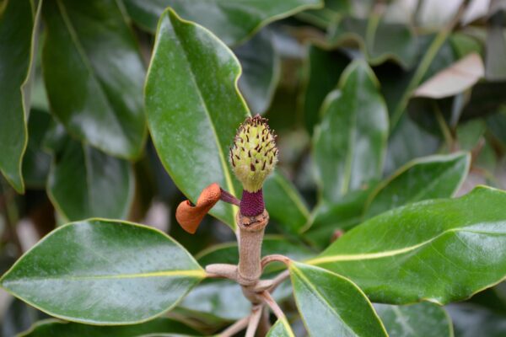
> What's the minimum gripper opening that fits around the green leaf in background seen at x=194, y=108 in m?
0.059
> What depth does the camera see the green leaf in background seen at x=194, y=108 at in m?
0.596
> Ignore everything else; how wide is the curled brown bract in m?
0.013
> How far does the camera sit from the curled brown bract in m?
0.517
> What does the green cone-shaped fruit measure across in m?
0.024
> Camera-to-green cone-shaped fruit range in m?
0.494
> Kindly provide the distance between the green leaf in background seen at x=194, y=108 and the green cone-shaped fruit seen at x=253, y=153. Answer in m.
0.112
